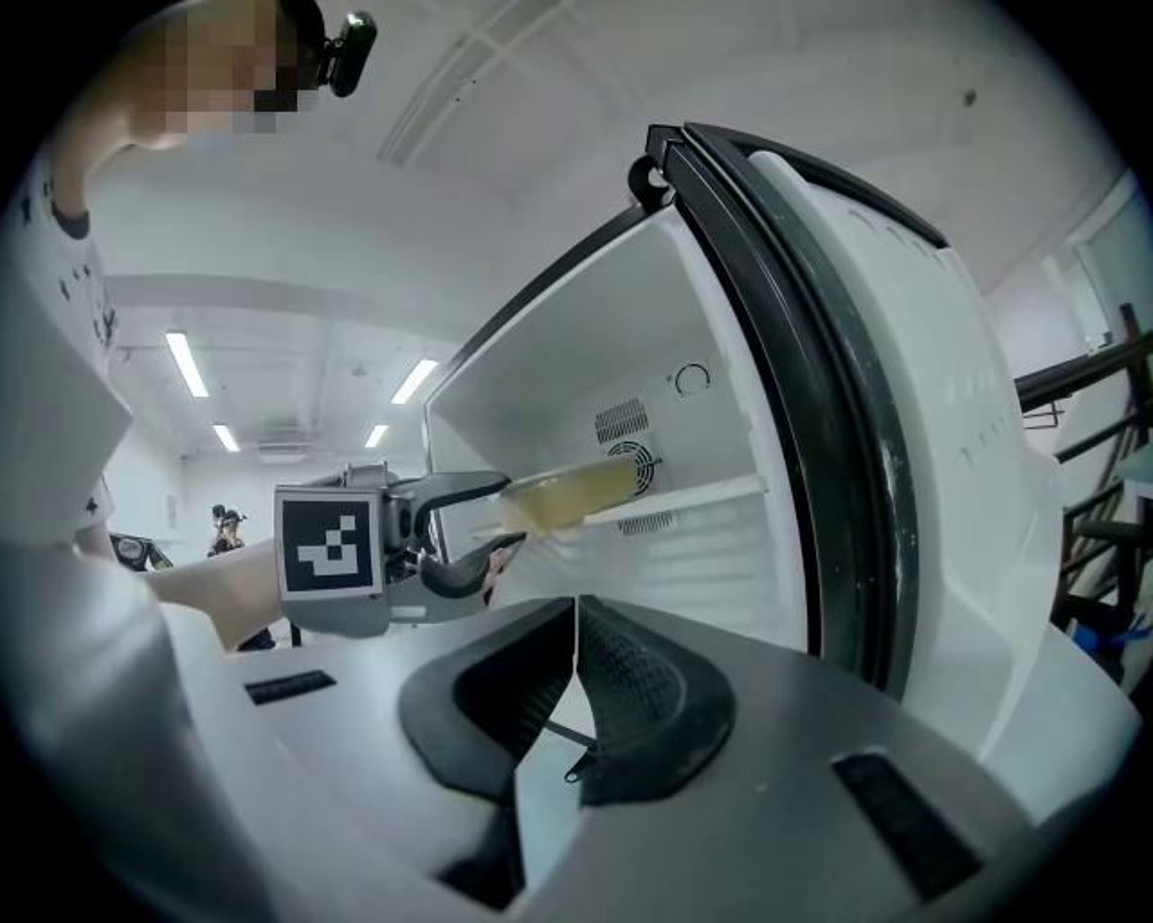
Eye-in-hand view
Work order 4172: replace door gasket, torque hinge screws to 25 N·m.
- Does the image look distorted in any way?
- Yes, it has a strong fisheye curve with dark corners.
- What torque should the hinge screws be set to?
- 25 N·m
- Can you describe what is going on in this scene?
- A gripper with a black-and-white square marker on it is holding a yellowish object in front of an open, white-lined fridge or freezer. Another gripper with black fingers is in the foreground, and a person whose face is pixelated stands at the left. The room is white with bright ceiling lights.
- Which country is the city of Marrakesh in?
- Morocco
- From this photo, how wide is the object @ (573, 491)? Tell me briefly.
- Just about 5.1cm.
